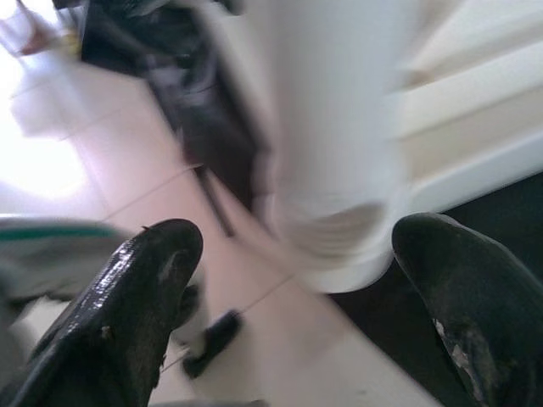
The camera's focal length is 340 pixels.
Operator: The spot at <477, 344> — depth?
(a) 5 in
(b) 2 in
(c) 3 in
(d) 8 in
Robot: c
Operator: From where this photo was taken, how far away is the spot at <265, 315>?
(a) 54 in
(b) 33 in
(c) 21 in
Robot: b
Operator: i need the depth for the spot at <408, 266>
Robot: 4 in
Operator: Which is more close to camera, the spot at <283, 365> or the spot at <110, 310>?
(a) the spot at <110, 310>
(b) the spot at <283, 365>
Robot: a
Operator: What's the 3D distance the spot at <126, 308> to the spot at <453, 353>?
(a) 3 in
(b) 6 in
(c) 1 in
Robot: a
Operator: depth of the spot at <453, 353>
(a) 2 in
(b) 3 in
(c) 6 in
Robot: b
